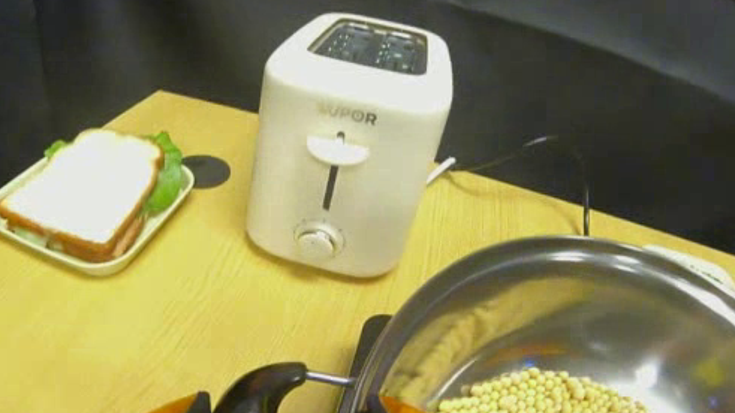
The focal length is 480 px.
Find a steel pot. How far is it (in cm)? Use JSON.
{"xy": [621, 329], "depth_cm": 22.2}
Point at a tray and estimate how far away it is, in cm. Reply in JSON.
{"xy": [41, 249], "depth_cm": 29.9}
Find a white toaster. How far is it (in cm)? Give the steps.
Location: (346, 141)
Edges: (259, 120), (433, 164)
Size in pixels = sqrt((433 - 259)**2 + (164 - 120)**2) = 179 px
True size ~ 11.2 cm
Depth = focal length * true size / size in pixels = 480 * 11.2 / 179 = 30.0 cm
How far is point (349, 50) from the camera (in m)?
0.320
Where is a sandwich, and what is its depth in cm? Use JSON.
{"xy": [86, 190], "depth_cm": 32.5}
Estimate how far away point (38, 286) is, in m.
0.292
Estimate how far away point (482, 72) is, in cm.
54.4
